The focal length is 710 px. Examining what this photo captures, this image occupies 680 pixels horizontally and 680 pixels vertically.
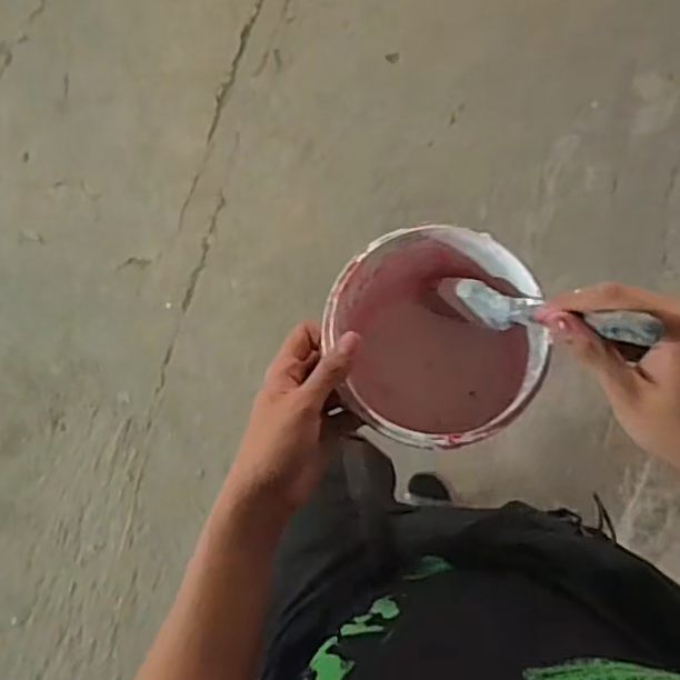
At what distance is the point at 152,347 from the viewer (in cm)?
159.4

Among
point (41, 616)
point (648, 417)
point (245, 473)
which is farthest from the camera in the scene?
point (41, 616)

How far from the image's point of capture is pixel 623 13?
5.239ft

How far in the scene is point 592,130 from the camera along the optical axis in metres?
1.591

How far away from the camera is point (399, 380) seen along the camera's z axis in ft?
2.195

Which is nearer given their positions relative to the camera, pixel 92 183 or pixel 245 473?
pixel 245 473

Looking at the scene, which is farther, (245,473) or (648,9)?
(648,9)

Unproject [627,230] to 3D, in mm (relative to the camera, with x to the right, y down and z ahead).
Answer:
(639, -244, 1582)

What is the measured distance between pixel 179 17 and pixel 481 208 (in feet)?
2.803

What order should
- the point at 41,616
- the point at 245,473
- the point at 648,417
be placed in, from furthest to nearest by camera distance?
1. the point at 41,616
2. the point at 245,473
3. the point at 648,417

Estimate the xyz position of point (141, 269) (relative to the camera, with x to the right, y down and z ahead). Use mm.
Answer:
(-450, -160, 1612)

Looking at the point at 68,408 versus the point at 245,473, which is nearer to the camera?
the point at 245,473

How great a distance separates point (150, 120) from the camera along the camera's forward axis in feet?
5.513

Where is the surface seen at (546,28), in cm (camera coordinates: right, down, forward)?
(46.0, -69.5, 158.6)

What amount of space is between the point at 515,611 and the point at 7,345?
143.6 cm

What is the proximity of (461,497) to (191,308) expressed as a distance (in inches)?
28.79

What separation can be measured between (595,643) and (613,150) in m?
1.345

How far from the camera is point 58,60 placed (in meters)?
1.708

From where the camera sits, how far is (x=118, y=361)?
159.7 cm

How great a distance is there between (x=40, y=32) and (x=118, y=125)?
0.311m

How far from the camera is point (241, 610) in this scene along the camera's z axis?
48.2cm

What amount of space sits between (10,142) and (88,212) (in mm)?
271

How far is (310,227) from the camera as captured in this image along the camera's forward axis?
63.36 inches
